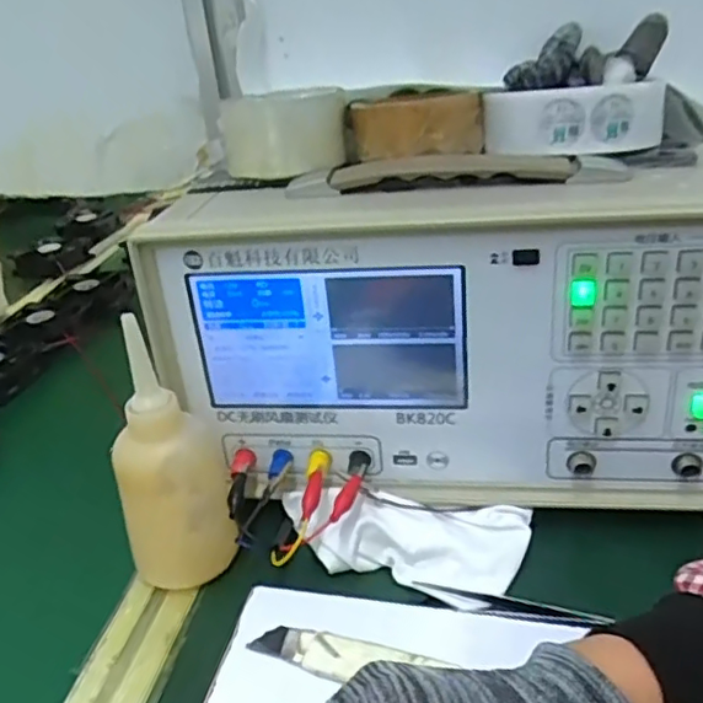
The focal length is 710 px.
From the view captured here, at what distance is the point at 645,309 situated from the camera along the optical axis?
0.372 m

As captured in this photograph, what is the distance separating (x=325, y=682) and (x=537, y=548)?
16.6 cm

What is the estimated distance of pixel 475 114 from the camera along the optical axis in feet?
1.465

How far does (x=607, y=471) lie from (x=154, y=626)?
276 millimetres

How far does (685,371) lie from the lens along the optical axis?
38.6 cm

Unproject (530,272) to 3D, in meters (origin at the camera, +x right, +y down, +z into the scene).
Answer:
(0.094, -0.042, 0.375)

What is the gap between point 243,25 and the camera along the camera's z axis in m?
0.497

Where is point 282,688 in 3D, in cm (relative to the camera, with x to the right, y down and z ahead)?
(-3.3, 16.0, 33.9)

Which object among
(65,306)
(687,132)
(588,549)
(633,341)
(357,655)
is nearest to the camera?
(357,655)

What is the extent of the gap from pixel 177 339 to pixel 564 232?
229 mm

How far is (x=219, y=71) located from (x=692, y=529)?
0.437 m

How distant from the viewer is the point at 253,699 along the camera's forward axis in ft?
1.096

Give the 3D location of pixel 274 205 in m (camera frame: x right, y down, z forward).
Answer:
(-0.045, -0.086, 0.420)

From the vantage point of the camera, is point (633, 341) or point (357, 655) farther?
point (633, 341)

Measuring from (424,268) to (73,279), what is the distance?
1.918ft

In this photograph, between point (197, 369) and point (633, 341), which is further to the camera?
point (197, 369)

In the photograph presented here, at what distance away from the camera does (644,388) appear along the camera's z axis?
39.5 cm

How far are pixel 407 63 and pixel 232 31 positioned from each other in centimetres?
19.1

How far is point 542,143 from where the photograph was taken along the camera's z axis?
41.8cm

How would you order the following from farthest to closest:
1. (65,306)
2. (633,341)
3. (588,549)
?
(65,306) → (588,549) → (633,341)

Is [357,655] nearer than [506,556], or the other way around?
[357,655]

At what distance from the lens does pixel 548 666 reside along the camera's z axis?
284mm

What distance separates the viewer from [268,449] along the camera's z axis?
456 mm
